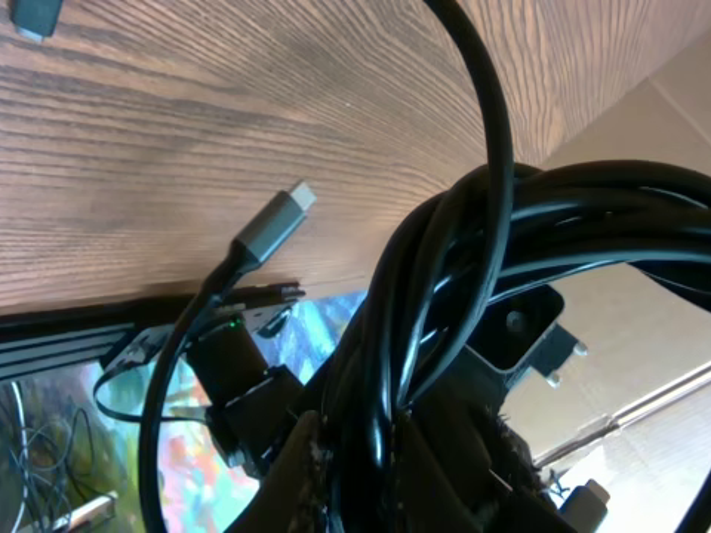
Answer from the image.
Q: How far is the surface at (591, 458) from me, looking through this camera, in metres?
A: The surface at (591, 458) sits about 0.845 m away.
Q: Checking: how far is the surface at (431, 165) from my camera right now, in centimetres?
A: It's about 52.6 cm away.
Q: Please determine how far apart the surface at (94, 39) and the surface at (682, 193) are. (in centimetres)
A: Straight line: 20.0 cm.
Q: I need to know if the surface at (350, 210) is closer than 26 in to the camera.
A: Yep
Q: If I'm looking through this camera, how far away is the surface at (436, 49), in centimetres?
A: The camera is 33.1 cm from the surface at (436, 49).
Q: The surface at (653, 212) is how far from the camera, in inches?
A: 3.1 in.
